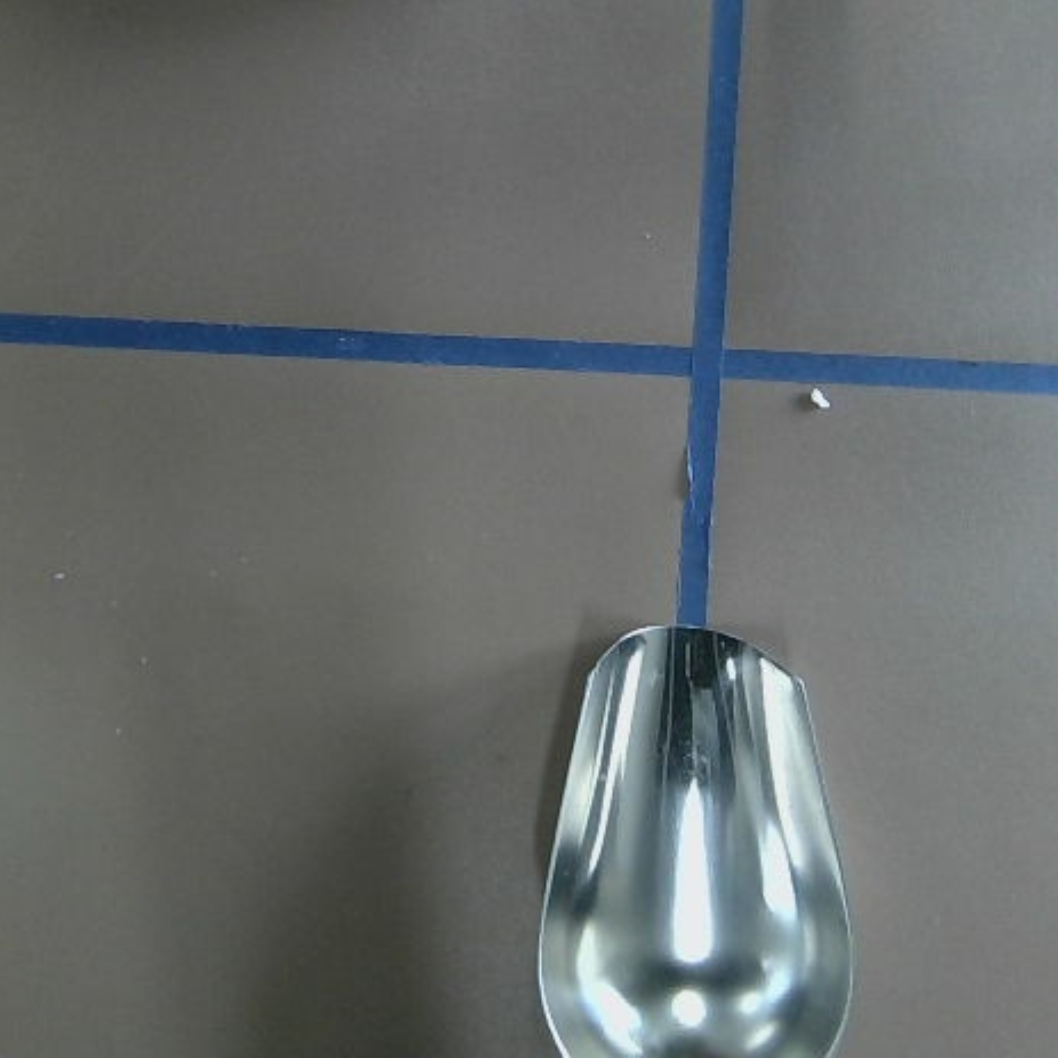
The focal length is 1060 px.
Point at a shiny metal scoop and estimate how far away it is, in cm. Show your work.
Position in the image: (695, 931)
Edge pixels: (556, 842), (832, 842)
Size in pixels = 832 - 556 = 276 px
True size ≈ 8.9 cm
Depth = focal length * true size / size in pixels = 1060 * 8.9 / 276 = 34.2 cm
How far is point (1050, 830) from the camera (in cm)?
35.8
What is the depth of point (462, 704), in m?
0.358
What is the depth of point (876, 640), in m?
0.357
